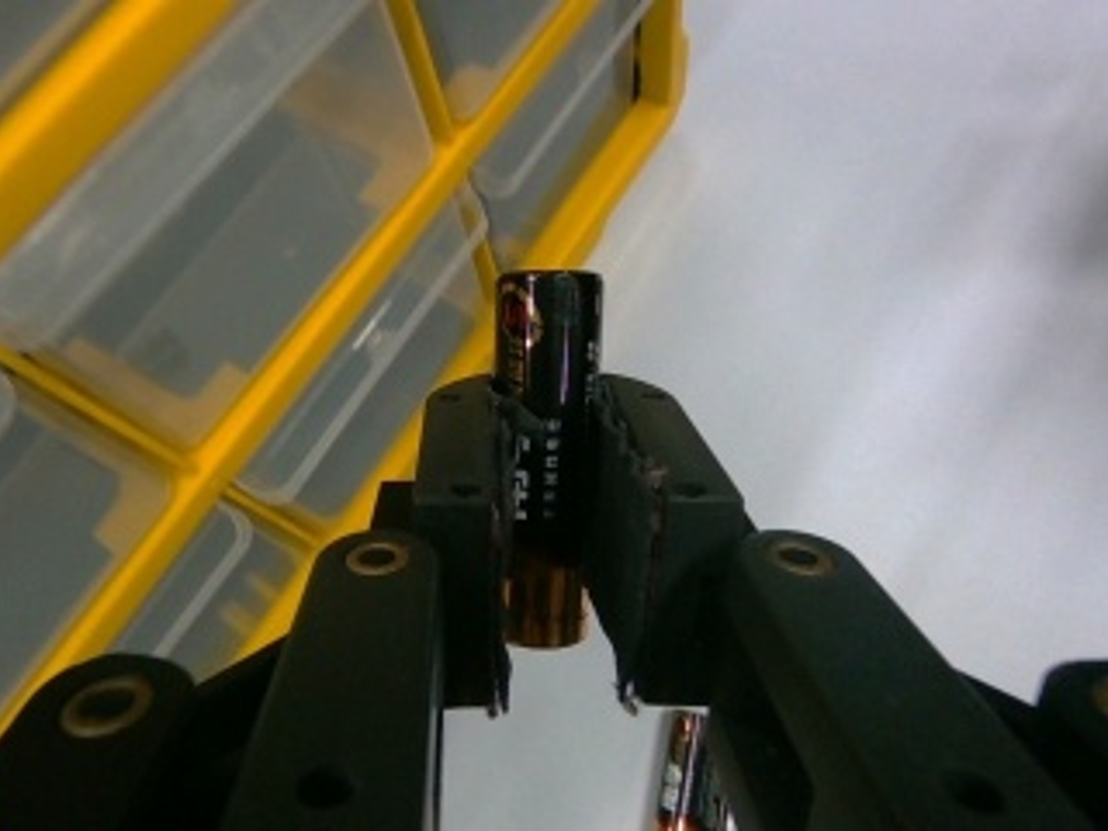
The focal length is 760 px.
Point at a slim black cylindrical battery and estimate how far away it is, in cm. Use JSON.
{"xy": [548, 313], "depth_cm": 8.6}
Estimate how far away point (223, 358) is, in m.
0.192
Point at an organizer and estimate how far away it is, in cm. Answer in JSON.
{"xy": [136, 226], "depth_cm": 14.0}
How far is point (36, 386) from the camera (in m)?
0.148
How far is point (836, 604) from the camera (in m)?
0.062
